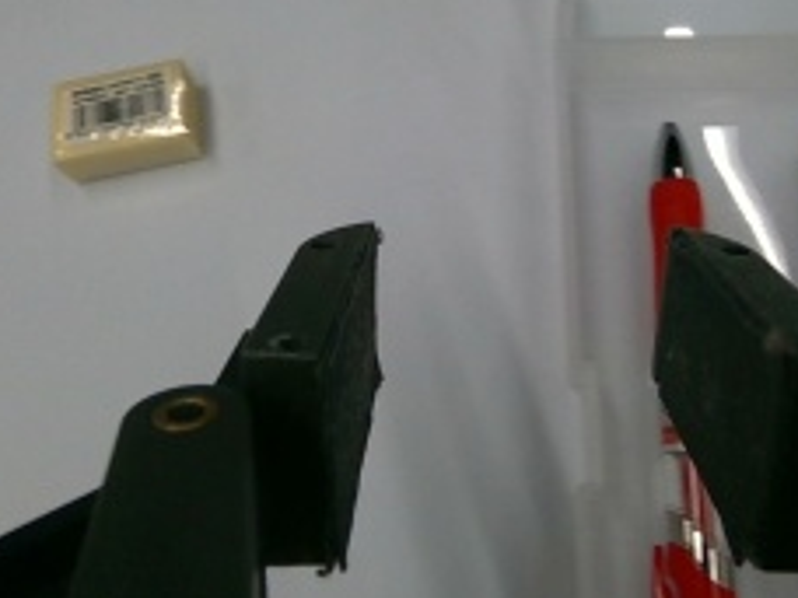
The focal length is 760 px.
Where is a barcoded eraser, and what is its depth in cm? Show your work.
Pixel: (127, 113)
Endpoints: (53, 136), (200, 105)
Apparent size = √((200 − 53)² + (136 − 105)²) = 150 px
Real size ≈ 3.5 cm
Distance from the camera = focal length × real size ÷ apparent size = 760 × 3.5 ÷ 150 = 17.7 cm
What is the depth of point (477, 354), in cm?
16.5
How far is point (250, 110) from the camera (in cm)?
19.4
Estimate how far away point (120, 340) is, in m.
0.171
